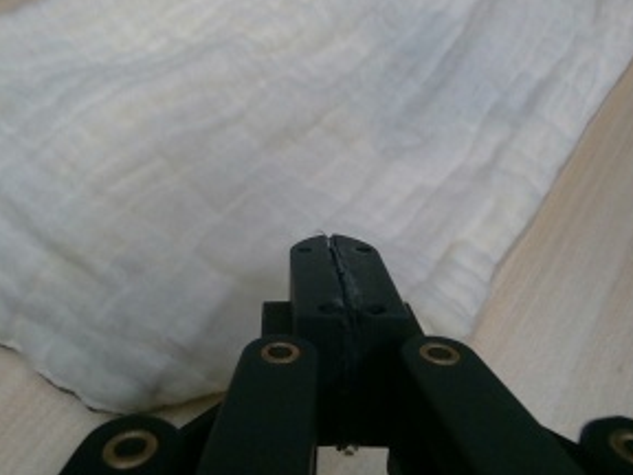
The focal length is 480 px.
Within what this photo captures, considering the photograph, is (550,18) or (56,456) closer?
(56,456)

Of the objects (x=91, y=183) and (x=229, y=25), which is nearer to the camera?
(x=91, y=183)

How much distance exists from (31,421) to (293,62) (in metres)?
0.142

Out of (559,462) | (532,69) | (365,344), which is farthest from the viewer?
(532,69)

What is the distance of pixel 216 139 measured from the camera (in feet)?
0.518

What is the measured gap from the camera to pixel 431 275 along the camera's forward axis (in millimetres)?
147

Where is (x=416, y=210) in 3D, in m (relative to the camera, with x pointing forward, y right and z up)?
(0.156, 0.032, 0.009)

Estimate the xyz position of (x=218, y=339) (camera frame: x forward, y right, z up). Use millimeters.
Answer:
(130, -27, -28)

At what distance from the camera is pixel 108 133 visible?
154 millimetres

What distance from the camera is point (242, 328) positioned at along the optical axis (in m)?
0.132

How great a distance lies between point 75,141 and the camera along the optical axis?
0.150 metres

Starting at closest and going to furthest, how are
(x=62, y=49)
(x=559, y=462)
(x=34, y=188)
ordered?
1. (x=559, y=462)
2. (x=34, y=188)
3. (x=62, y=49)

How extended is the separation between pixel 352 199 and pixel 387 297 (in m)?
0.076

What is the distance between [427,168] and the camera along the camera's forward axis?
163 mm

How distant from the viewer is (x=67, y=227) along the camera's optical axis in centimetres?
13.8

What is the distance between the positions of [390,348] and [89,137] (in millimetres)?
125

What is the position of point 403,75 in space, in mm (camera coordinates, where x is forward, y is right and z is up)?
(180, 32, 60)

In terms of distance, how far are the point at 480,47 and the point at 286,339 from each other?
163 millimetres

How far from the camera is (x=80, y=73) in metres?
0.162

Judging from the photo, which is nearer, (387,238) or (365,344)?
(365,344)

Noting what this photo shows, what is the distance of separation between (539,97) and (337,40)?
7.9cm

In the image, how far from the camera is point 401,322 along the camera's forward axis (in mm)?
77

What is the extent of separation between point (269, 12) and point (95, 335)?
137 millimetres
